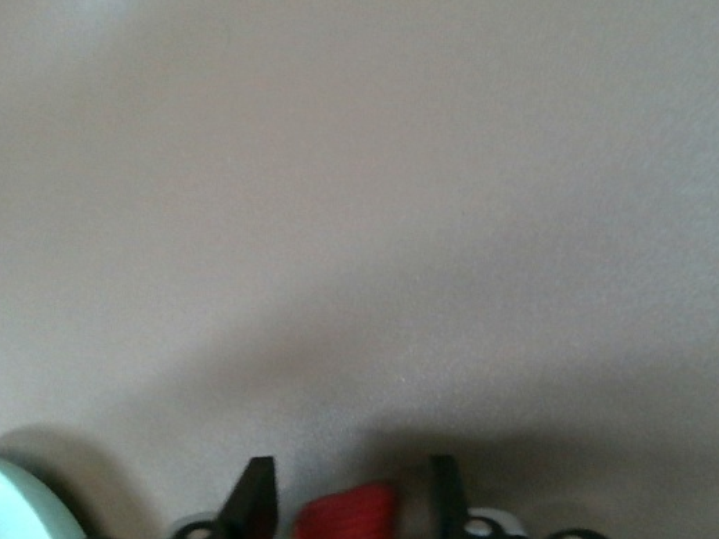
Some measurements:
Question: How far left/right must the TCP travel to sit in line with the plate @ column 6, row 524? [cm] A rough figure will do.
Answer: 15 centimetres left

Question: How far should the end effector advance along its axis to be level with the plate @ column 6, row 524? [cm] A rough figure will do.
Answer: 6 centimetres

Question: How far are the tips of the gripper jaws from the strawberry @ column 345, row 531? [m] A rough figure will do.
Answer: 0.03 metres

